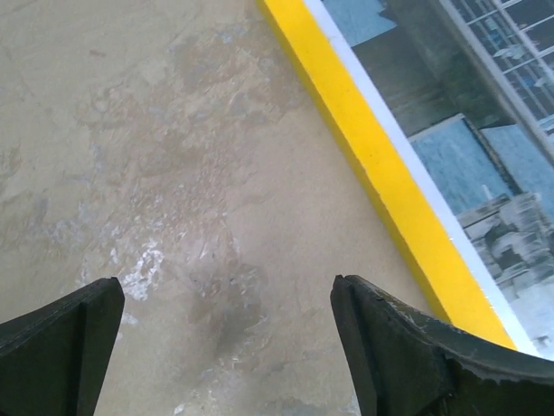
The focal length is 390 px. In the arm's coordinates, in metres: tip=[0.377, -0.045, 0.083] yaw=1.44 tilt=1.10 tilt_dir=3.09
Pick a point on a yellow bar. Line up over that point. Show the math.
Yellow bar: at (450, 287)
Spot straight below the gripper: (252, 298)
Error right in the picture ≈ 0.097 m
Error up in the picture ≈ 0.004 m
Picture right, in the arm's axes = (cos(yaw), sin(yaw)) = (cos(1.44), sin(1.44)) = (0.130, 0.991)
Picture up, in the arm's axes = (-sin(yaw), cos(yaw)) = (-0.991, 0.130)
Move = error right * picture right + error up * picture up = 0.097 * (0.130, 0.991) + 0.004 * (-0.991, 0.130) = (0.009, 0.097) m
Target = tip + move = (0.377, -0.045) + (0.009, 0.097) = (0.386, 0.052) m
Length of the move = sqrt(0.009^2 + 0.097^2) = 0.097 m
Lined up before moving (within 0.02 m)? 0.097 >= 0.02, so no
